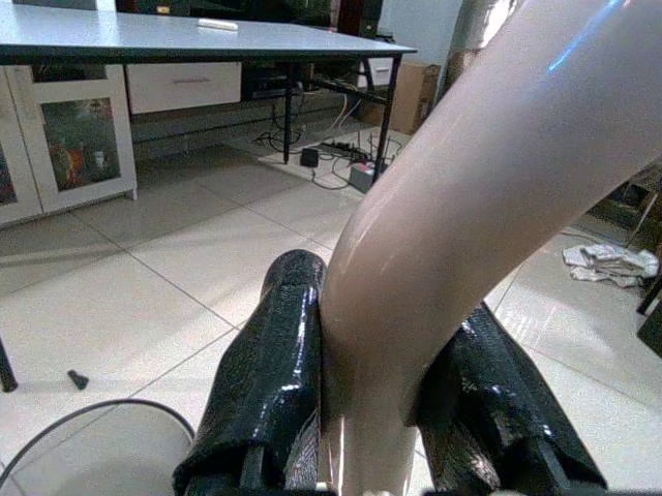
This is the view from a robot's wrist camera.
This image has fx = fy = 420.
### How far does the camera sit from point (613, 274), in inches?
Depth: 59.8 inches.

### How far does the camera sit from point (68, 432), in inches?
Depth: 22.5 inches.

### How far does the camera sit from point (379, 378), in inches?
Depth: 2.6 inches.

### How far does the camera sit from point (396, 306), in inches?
Depth: 2.3 inches.

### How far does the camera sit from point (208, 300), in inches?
Depth: 44.5 inches.

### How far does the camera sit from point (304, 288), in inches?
Depth: 2.8 inches.

